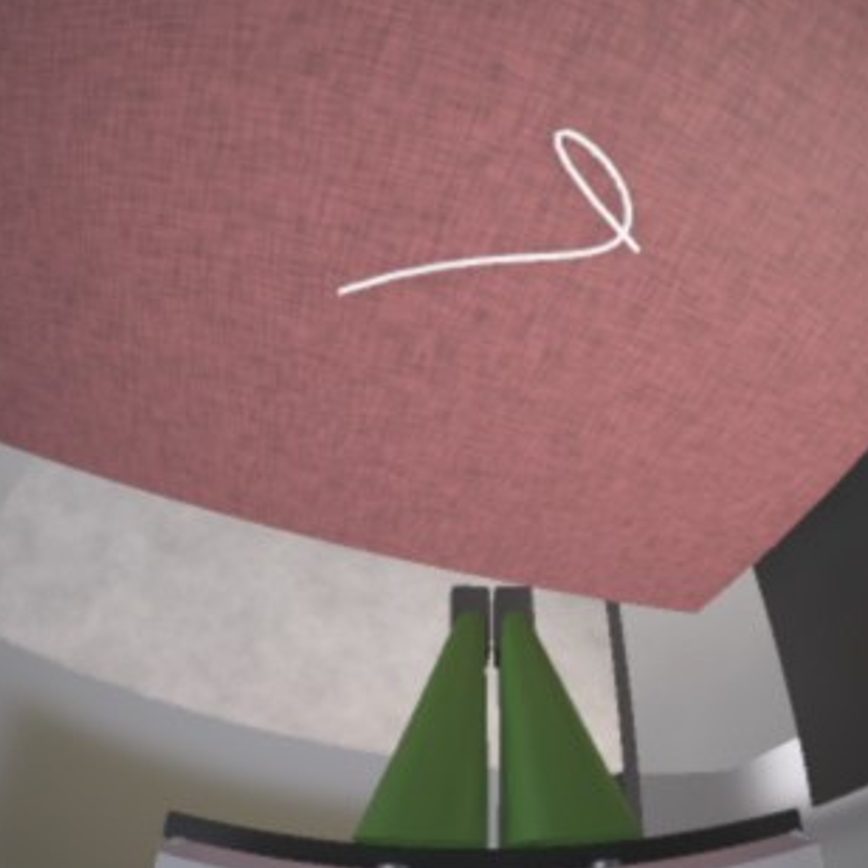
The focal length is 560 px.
The camera depth at the spot at pixel (18, 15) is 20.0cm.
The left/right gap between the gripper fingers and the spot at pixel (528, 384) measures 4.1cm right.
Only counting the approach direction, the spot at pixel (426, 221) is forward of the fingertip plane by 23.1cm.
The lateral move that lines the hand up with the spot at pixel (426, 221) is 2.6cm left.
The sideways correction needed to align the end effector with the spot at pixel (18, 15) is 27.2cm left.
